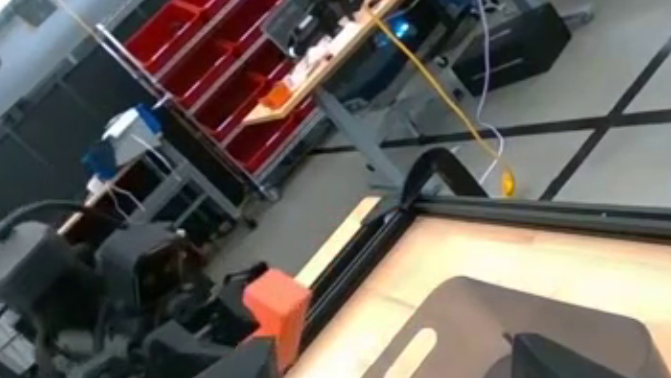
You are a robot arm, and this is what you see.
Estimate the camera's range to pixel (533, 14). Round it. Tell me briefly.

Pixel (533, 14) lies at roughly 9 ft from the camera.

Estimate the camera's range to pixel (77, 152). Round it. Tell me briefly.

Pixel (77, 152) lies at roughly 12 ft from the camera.

Estimate the camera's range to pixel (516, 16). Round it. Tell me briefly.

Pixel (516, 16) lies at roughly 9 ft from the camera.

Estimate the camera's range to pixel (91, 139). Round it. Tell me briefly.

Pixel (91, 139) lies at roughly 12 ft from the camera.

Estimate the camera's range to pixel (480, 152). Round it. Tell me briefly.

Pixel (480, 152) lies at roughly 8 ft from the camera.

Estimate the camera's range to pixel (18, 50). Round it. Tell me briefly.

Pixel (18, 50) lies at roughly 13 ft from the camera.

the depth at pixel (639, 60)? Round it. Tell me briefly.

From the lens, pixel (639, 60) is about 7 ft away.

